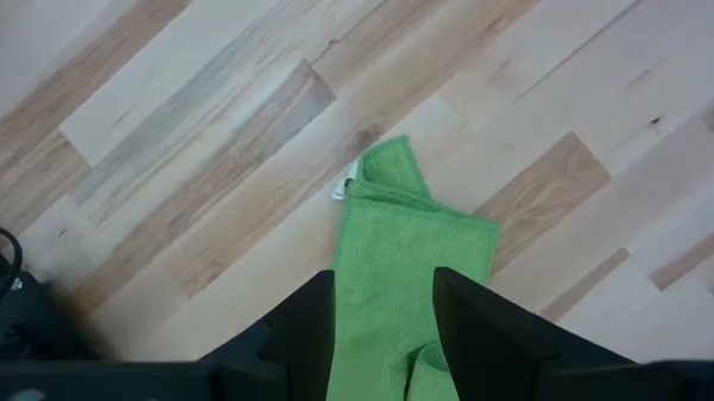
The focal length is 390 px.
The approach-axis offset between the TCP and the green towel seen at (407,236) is 6.3 inches.
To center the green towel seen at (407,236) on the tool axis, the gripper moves 1.3 inches to the right and 2.0 inches down.
